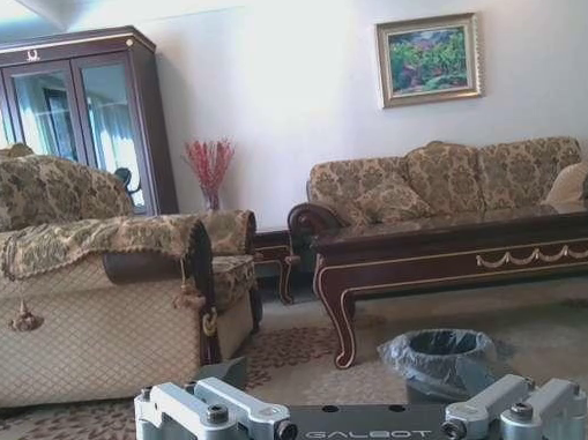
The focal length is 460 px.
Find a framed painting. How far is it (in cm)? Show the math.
Position in the image: (429, 56)
Edge pixels: (379, 65), (479, 54)
Size in the image = √((479 − 379)² + (65 − 54)²) = 101 px
Actual size ≈ 79.0 cm
Depth = focal length × actual size / size in the image = 460 × 79.0 / 101 = 359.8 cm
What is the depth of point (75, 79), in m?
3.299
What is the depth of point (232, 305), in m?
2.013
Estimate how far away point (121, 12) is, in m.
3.632
